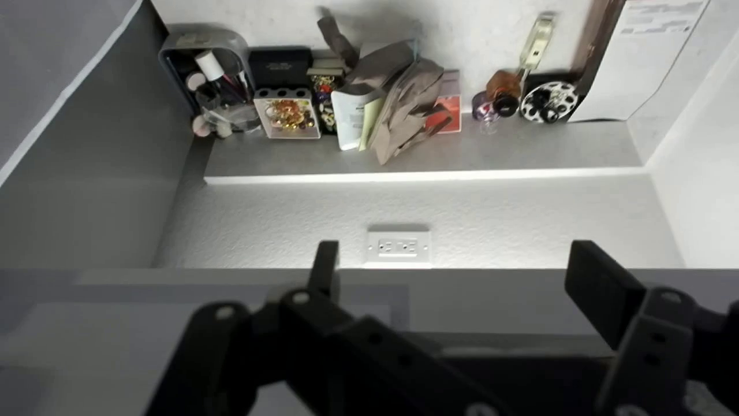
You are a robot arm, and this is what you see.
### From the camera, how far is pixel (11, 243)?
That's 17 in.

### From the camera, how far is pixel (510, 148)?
That's 33 in.

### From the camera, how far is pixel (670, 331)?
That's 4 in.

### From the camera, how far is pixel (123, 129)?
That's 25 in.

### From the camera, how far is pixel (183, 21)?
That's 31 in.

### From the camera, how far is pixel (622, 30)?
That's 27 in.

